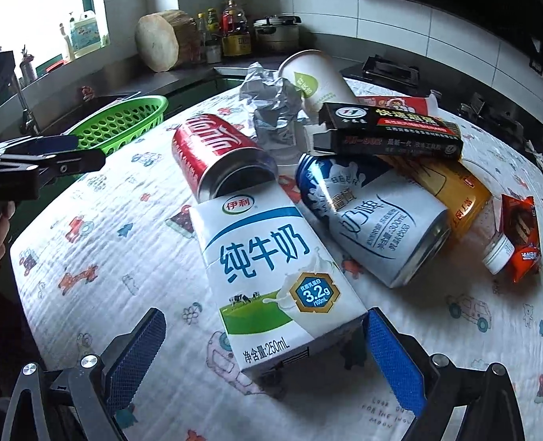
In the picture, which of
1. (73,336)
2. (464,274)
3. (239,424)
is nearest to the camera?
(239,424)

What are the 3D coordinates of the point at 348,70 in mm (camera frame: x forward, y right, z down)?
(690, 262, -514)

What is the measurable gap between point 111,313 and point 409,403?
185 millimetres

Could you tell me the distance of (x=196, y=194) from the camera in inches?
6.43

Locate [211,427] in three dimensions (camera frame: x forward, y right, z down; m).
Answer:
(0.094, -0.032, 0.111)

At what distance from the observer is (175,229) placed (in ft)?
0.64

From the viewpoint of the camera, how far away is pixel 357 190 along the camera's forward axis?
15.1 cm

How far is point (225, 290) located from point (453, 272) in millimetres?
177

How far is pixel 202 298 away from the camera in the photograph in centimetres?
15.1

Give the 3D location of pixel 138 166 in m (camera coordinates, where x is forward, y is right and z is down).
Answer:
(0.270, -0.166, -0.072)

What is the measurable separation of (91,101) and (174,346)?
42.93 inches

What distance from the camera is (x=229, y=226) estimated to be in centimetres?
13.8

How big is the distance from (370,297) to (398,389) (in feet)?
0.28

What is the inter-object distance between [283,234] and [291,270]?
0.02 m

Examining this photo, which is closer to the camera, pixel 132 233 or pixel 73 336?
pixel 73 336

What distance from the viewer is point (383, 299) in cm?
14.6

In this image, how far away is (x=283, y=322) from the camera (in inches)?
3.92

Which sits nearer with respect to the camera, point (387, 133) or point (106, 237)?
point (387, 133)

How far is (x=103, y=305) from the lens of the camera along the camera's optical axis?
0.472 ft

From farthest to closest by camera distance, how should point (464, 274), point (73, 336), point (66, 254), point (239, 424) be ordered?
point (66, 254) → point (464, 274) → point (73, 336) → point (239, 424)

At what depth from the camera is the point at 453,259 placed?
0.541ft

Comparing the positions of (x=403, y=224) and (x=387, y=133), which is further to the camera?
(x=387, y=133)

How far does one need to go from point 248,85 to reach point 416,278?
0.780 feet
